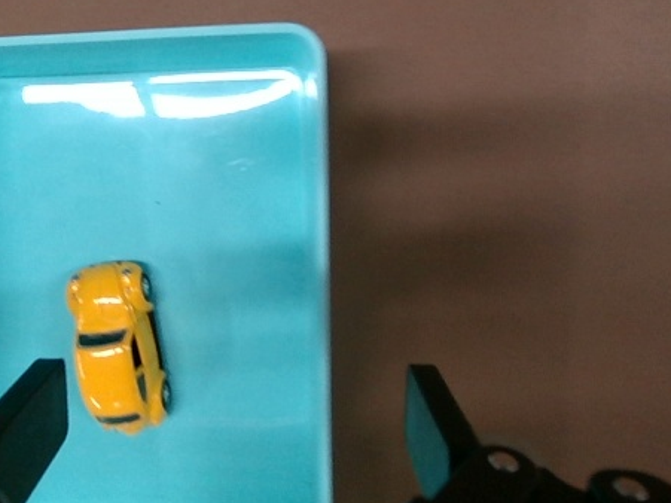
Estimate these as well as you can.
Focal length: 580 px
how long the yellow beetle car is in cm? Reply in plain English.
Along its longest axis, the yellow beetle car measures 10.3 centimetres.
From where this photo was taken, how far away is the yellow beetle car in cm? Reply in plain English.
The yellow beetle car lies at roughly 32.6 centimetres from the camera.
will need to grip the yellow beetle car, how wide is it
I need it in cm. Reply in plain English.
To fit around the yellow beetle car, the fingers should spread 4.9 centimetres.
